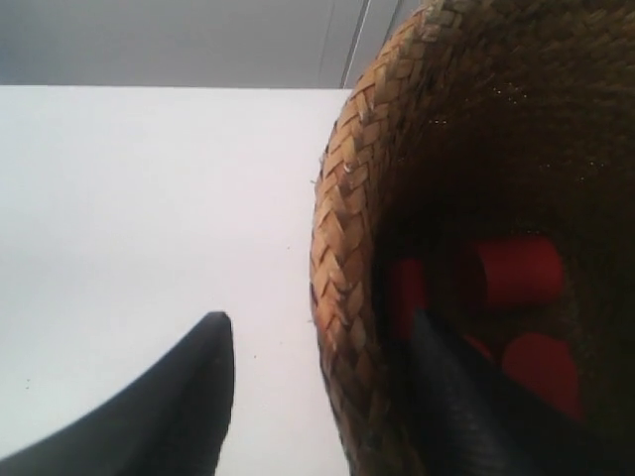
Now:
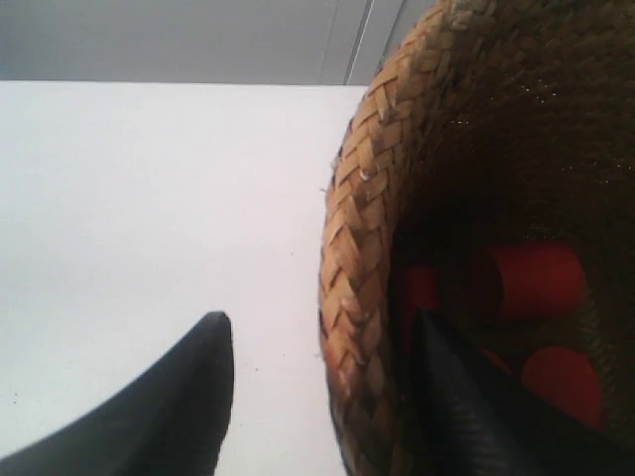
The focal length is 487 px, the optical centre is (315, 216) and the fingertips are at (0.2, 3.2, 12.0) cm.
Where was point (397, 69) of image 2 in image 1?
[374, 77]
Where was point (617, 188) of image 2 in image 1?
[592, 185]
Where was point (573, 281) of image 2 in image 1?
[555, 273]
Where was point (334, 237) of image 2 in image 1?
[323, 221]
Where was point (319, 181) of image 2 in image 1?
[310, 175]
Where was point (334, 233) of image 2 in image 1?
[323, 217]
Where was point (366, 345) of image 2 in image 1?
[350, 310]
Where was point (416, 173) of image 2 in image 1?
[398, 167]
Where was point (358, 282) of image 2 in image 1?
[343, 257]
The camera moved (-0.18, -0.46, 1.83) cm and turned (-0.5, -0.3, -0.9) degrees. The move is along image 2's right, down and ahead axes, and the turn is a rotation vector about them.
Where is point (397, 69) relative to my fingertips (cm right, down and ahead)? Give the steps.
Same point in image 1: (374, 77)
Lens distortion: small
Without the rotation = (374, 77) rotated by (0.5, 0.3, 0.9) degrees = (379, 73)
Disparity in x = 379 - 397 = -18 px
Pixels from centre = 379 - 315 = 64 px
Depth = (focal length * move right - pixels from centre * move ahead) / disparity = (487 * (-0.18) - 64 * 1.83) / (-18) = (-87.66 - 117.12) / (-18) = -204.78 / (-18) = 11.4 cm
Right of the camera = (x - centre x) * depth / focal length = (397 - 315) * 11.4 / 487 = 1.9 cm
Down from the camera = (y - centre y) * depth / focal length = (69 - 216) * 11.4 / 487 = -3.4 cm
Offset = (right, down, depth) - fingertips = (1.9, -3.4, 11.4) - (0.2, 3.2, 12.0) = (1.7, -6.6, -0.6) cm
Would closing now pinch that exact spot? no
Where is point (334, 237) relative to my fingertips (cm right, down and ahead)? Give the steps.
Same point in image 1: (323, 221)
Lens distortion: small
Without the rotation = (323, 221) rotated by (0.5, 0.3, 0.9) degrees = (326, 217)
Disparity in y = 217 - 237 = -20 px
Pixels from centre = 217 - 216 = 1 px
Depth = (focal length * move down - pixels from centre * move ahead) / disparity = (487 * (-0.46) - 1 * 1.83) / (-20) = (-224.02 - 1.83) / (-20) = -225.85 / (-20) = 11.3 cm
Right of the camera = (x - centre x) * depth / focal length = (334 - 315) * 11.3 / 487 = 0.4 cm
Down from the camera = (y - centre y) * depth / focal length = (237 - 216) * 11.3 / 487 = 0.5 cm
Offset = (right, down, depth) - fingertips = (0.4, 0.5, 11.3) - (0.2, 3.2, 12.0) = (0.2, -2.7, -0.7) cm
Would closing now pinch that exact spot? no
